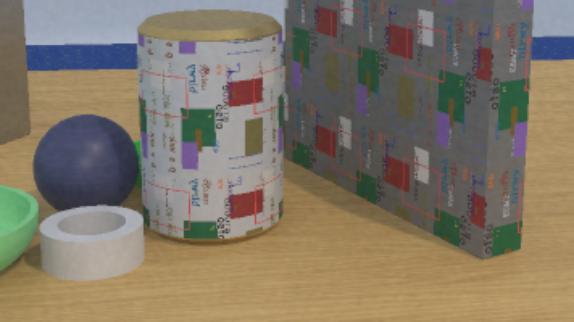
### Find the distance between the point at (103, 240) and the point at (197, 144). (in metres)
0.064 meters.

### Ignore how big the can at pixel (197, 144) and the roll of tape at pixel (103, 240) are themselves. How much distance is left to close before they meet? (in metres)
0.012 meters.

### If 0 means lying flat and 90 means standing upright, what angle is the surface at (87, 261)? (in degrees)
90°.

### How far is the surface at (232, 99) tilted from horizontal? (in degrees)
90°.

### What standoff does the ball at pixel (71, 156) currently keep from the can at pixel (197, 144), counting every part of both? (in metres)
0.005 meters.

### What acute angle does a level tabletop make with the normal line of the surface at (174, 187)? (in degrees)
0°.

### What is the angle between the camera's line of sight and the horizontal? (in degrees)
17°.

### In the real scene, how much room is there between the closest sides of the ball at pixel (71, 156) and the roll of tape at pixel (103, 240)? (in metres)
0.013 meters.

